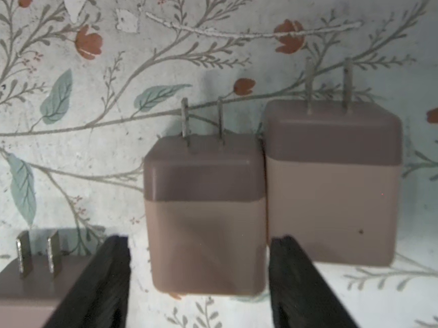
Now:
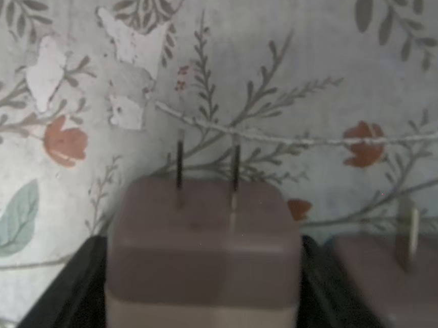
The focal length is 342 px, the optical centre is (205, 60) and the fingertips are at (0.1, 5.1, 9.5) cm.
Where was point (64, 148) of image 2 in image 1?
[88, 47]
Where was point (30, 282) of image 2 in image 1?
[66, 141]
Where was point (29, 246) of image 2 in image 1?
[65, 115]
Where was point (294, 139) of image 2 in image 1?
[239, 34]
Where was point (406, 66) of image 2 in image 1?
out of view
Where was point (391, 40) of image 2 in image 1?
out of view
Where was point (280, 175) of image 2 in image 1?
[231, 61]
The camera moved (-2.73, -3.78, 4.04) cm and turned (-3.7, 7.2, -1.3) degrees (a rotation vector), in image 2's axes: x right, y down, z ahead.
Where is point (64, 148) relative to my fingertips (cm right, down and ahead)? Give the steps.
Same point in image 1: (88, 47)
Lens distortion: small
Without the rotation = (88, 47) rotated by (3.7, -7.2, 1.3) degrees = (37, 20)
Disparity in y = 20 − 148 = -128 px
Pixels from centre = 20 − 60 = -40 px
Depth = (focal length × move down − pixels from centre × move ahead) / disparity = (342 × (-3.78) − (-40) × 4.04) / (-128) = (-1292.76 − (-161.6)) / (-128) = -1131.16 / (-128) = 8.8 cm
Right of the camera ≈ -3.6 cm
Down from the camera ≈ 2.1 cm
From the fingertips = (right, down, depth) − fingertips = (-3.6, 2.1, 8.8) − (0.1, 5.1, 9.5) = (-3.7, -3.0, -0.7) cm
Between the fingers? no
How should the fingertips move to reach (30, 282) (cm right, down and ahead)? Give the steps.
Same point in image 1: (66, 141)
Lens distortion: small
Without the rotation = (66, 141) rotated by (3.7, -7.2, 1.3) degrees = (14, 118)
Disparity in y = 118 − 282 = -164 px
Pixels from centre = 118 − 60 = 58 px
Depth = (focal length × move down − pixels from centre × move ahead) / disparity = (342 × (-3.78) − 58 × 4.04) / (-164) = (-1292.76 − 234.32) / (-164) = -1527.08 / (-164) = 9.3 cm
Right of the camera ≈ -4.7 cm
Down from the camera ≈ 5.6 cm
From the fingertips = (right, down, depth) − fingertips = (-4.7, 5.6, 9.3) − (0.1, 5.1, 9.5) = (-4.8, 0.5, -0.2) cm
Between the fingers? maybe
